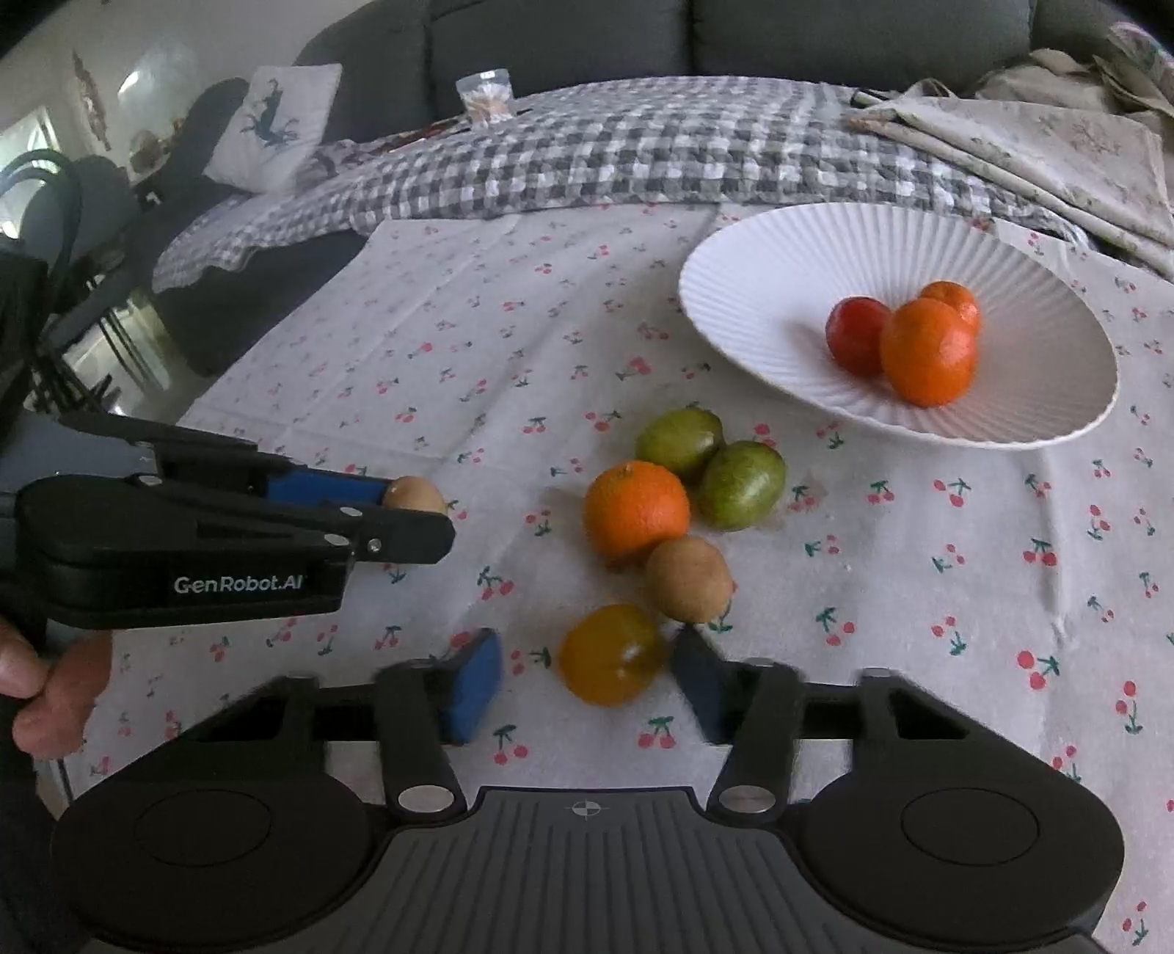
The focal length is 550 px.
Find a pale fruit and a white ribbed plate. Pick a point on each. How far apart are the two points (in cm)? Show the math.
Pale fruit: at (690, 584), depth ≈ 15.7 cm
White ribbed plate: at (760, 286), depth ≈ 25.1 cm
Difference in the image plane ≈ 14.5 cm
Depth difference = 25.1 - 15.7 = 9.4 cm
Distance = √(difference in the image plane² + depth difference²) = √(14.5² + 9.4²) = 17.3 cm
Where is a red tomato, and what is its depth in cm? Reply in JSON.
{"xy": [858, 319], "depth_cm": 20.4}
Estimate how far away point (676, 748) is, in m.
0.145
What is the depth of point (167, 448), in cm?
14.7
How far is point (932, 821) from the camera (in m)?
0.046
